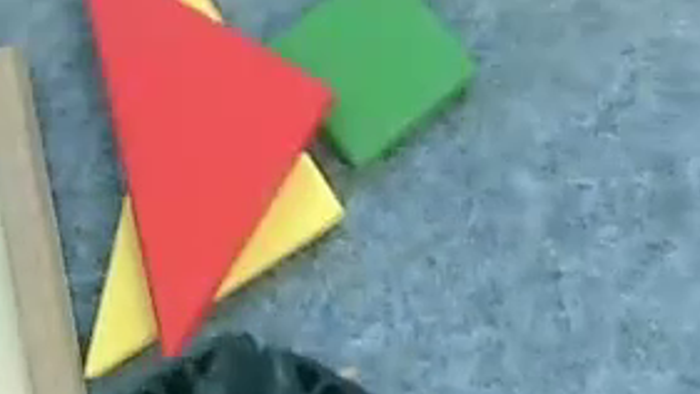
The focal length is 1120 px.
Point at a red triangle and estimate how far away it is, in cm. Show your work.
Position in the image: (215, 118)
Endpoints: (121, 152), (328, 106)
Size in the image = sqrt((328 - 121)**2 + (152 - 106)**2) = 212 px
Actual size ~ 4.6 cm
Depth = focal length * actual size / size in the image = 1120 * 4.6 / 212 = 24.3 cm
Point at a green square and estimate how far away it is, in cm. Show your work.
Position in the image: (392, 63)
Endpoints: (321, 0), (420, 122)
Size in the image = sqrt((420 - 321)**2 + (122 - 0)**2) = 157 px
Actual size ~ 3.6 cm
Depth = focal length * actual size / size in the image = 1120 * 3.6 / 157 = 25.7 cm
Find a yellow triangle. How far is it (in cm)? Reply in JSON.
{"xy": [305, 213], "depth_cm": 24.6}
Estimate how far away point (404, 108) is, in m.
0.25
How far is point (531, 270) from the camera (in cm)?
24.9
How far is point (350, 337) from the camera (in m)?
0.25
